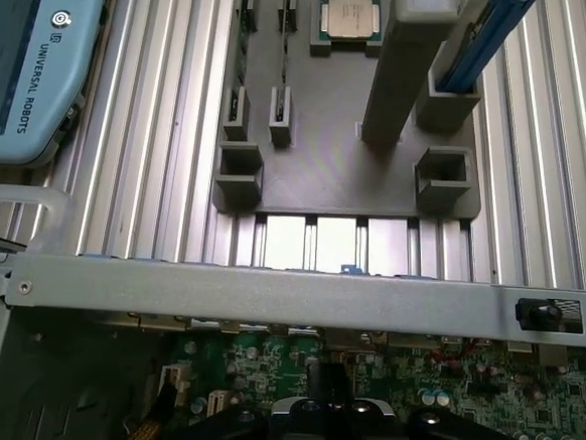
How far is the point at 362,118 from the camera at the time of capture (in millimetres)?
329

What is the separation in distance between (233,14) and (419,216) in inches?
9.97

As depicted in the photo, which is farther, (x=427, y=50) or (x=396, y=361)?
(x=396, y=361)

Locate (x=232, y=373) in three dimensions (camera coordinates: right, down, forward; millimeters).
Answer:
(-40, 101, 261)

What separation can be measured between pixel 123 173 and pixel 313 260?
0.175m

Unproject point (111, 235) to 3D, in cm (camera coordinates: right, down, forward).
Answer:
(-14.3, 1.2, 31.2)

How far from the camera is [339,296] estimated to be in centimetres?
12.2

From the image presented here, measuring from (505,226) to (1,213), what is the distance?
40.1 centimetres

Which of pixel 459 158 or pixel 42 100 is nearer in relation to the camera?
pixel 459 158

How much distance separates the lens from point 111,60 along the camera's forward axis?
1.191 ft

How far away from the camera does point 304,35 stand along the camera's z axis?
0.351 meters

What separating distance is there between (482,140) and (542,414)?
20.6 centimetres

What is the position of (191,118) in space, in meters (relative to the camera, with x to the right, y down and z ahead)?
(-0.088, -0.088, 0.344)

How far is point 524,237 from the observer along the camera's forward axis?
301 mm

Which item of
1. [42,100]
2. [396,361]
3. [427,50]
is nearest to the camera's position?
[427,50]

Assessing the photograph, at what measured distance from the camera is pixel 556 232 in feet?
0.990

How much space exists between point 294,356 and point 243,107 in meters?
0.190

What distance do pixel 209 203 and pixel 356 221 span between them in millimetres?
117

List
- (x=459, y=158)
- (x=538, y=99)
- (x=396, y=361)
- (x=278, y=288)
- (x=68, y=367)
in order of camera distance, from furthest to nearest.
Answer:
(x=538, y=99)
(x=459, y=158)
(x=396, y=361)
(x=68, y=367)
(x=278, y=288)

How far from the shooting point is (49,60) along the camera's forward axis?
1.040 ft

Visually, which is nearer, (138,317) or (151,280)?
(151,280)

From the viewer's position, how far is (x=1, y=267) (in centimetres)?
13.1

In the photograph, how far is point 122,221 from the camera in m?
0.316
